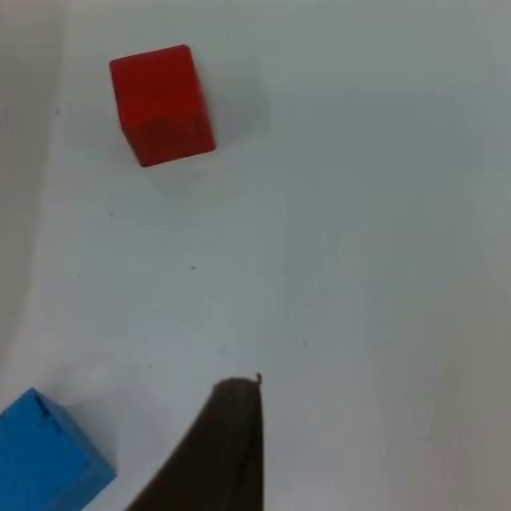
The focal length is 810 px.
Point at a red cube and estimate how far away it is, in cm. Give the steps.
Pixel: (161, 105)
Opposite edges: (149, 52), (174, 158)
Apparent size = sqrt((174 - 149)^2 + (158 - 52)^2) = 109 px
Actual size: about 6.5 cm
Distance from the camera = focal length * actual size / apparent size = 810 * 6.5 / 109 = 48.3 cm
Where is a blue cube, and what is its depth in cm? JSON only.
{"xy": [36, 458], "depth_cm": 38.4}
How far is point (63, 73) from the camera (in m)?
0.539
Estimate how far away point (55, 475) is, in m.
0.380
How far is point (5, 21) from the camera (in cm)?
56.1
